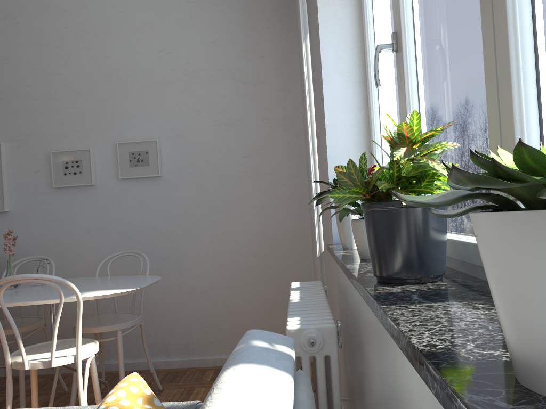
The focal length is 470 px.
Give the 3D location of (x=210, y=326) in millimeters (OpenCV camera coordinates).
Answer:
(-464, 848, 3530)

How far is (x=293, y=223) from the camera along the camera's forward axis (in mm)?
3496

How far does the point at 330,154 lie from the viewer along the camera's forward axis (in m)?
2.39

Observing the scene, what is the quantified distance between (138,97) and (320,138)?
1522 mm

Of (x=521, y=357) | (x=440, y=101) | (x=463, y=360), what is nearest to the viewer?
(x=521, y=357)

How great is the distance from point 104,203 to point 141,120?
68cm

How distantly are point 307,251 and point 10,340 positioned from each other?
7.77 feet

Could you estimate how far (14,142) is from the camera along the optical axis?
11.8ft

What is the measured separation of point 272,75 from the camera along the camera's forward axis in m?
3.50

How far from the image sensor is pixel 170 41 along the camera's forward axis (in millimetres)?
3544

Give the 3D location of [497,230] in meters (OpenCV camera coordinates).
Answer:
(0.20, 0.02, 0.42)

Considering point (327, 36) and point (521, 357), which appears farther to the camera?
point (327, 36)

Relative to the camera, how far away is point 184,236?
3541 millimetres

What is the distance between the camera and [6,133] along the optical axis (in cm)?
361

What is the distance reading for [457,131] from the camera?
3.96ft

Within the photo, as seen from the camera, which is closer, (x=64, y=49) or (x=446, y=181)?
(x=446, y=181)

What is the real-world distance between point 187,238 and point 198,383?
103 centimetres

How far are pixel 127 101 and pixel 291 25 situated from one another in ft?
4.43

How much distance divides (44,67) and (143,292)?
1.94 metres

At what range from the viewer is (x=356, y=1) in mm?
2378

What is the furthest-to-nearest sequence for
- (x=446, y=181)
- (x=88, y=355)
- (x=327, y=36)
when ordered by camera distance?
(x=327, y=36), (x=88, y=355), (x=446, y=181)

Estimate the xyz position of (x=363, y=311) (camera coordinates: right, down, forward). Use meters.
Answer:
(0.25, 0.28, 1.32)

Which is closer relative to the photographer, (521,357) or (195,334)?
(521,357)
